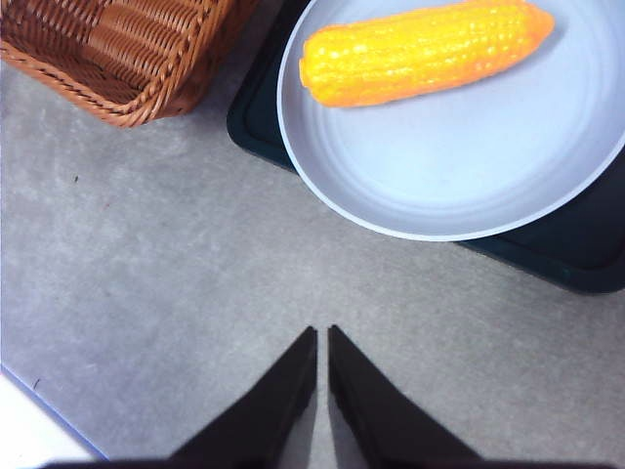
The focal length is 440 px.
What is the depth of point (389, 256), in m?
0.265
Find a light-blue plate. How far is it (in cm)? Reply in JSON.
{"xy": [459, 165], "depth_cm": 25.5}
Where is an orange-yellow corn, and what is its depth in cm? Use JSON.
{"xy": [423, 51], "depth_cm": 23.7}
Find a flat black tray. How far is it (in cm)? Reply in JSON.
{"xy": [575, 244], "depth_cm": 23.1}
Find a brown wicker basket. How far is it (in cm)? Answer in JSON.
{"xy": [107, 59], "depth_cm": 36.4}
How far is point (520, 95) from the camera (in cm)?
25.2
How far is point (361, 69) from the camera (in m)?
0.246
